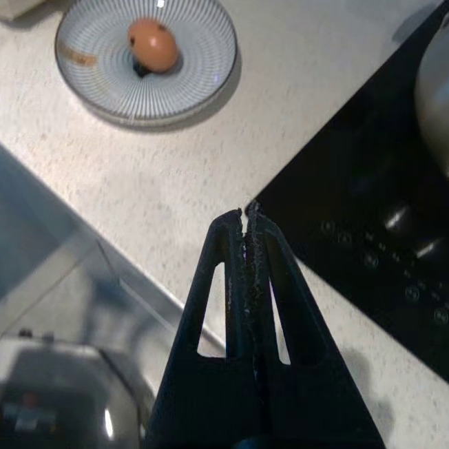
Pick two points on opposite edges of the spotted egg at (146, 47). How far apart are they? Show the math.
Real size ≈ 4.4 cm
Edges: (131, 53), (174, 38)
Size in the image = √((174 − 131)² + (53 − 38)²) = 46 px
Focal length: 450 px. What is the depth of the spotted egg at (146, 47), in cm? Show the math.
Depth = focal length × real size / size in the image = 450 × 4.4 / 46 = 43.0 cm
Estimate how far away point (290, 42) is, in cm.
49.0
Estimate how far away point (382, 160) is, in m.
0.434
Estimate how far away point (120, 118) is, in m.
0.431
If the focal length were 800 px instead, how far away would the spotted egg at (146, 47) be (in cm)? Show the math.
Depth = focal length × real size / size in the image = 800 × 4.4 / 46 = 76.5 cm
